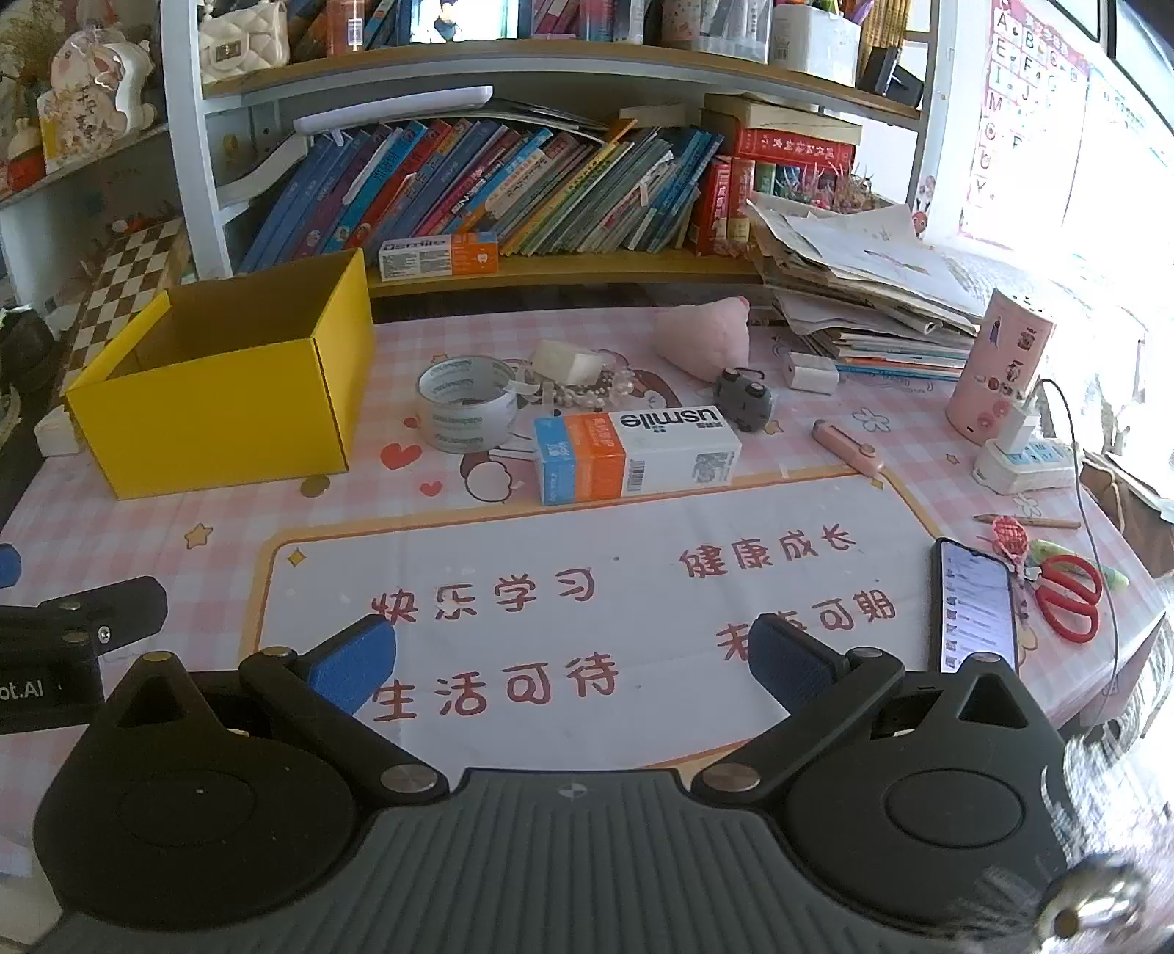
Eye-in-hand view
[request] What gripper opening do I need for the toothpaste carton at <679, 448> in millimetres? Number only.
[reply] 62
[request] What distance is the toothpaste carton at <679, 448> from the camera at in millimetres? Number only.
[reply] 378
[request] How long would a straight line from the toothpaste carton at <679, 448> to the yellow box at <230, 382> be in millimetres? Number only.
[reply] 326
[request] How far away from the viewer does the yellow box at <230, 382> sit in millimetres? Number only.
[reply] 333
